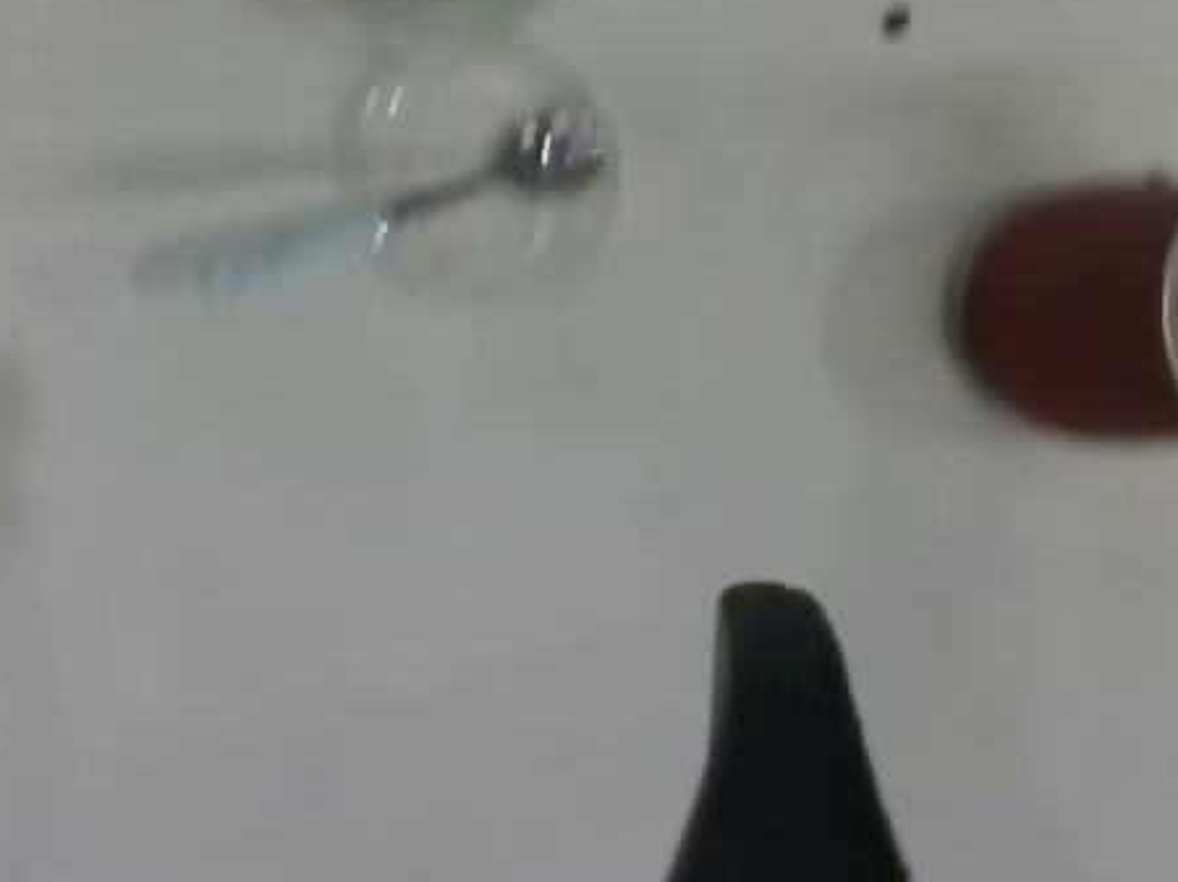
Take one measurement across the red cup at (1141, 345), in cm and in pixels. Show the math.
True size: about 8.3 cm
Edges: (1141, 179), (1141, 438)
Size in pixels = 438 - 179 = 259 px
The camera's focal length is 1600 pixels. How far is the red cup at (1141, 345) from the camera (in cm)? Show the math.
Distance from the camera = focal length * true size / size in pixels = 1600 * 8.3 / 259 = 51.3 cm
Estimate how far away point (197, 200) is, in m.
0.45
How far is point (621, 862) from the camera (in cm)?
51.2
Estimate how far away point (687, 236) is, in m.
0.52
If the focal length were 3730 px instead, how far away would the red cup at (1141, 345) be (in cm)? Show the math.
Distance from the camera = focal length * true size / size in pixels = 3730 * 8.3 / 259 = 119.5 cm
